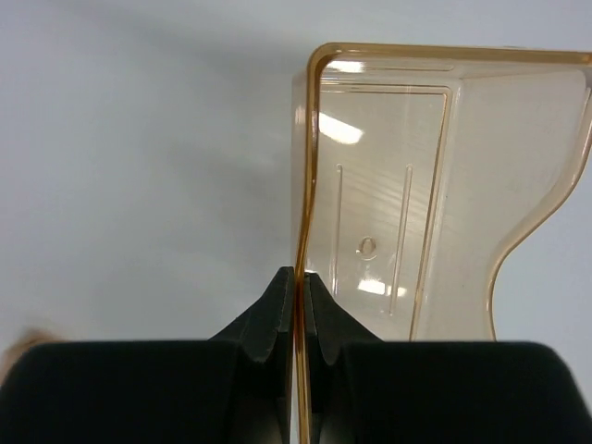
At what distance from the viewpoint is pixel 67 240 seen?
0.252 meters

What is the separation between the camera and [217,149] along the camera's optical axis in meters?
0.240

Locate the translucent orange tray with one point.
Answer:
(444, 185)

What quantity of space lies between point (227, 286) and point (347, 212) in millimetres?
121

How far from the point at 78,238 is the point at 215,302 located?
4.15 inches

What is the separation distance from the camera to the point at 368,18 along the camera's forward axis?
0.224m

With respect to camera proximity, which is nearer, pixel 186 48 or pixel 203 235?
pixel 186 48

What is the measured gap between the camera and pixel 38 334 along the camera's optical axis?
0.878 ft

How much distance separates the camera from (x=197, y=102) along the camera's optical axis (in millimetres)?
233

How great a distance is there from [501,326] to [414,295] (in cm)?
12.1

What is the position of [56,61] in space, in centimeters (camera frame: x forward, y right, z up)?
(22.5, -15.4, 10.3)

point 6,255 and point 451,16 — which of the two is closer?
point 451,16

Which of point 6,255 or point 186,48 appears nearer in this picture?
point 186,48

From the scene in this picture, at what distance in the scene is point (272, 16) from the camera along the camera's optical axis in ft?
0.729

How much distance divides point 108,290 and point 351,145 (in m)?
0.204

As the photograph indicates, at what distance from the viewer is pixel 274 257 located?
0.259 m

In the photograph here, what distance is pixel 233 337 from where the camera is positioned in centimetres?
8.0

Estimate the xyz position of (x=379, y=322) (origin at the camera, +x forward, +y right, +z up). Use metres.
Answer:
(0.207, 0.044, -0.054)
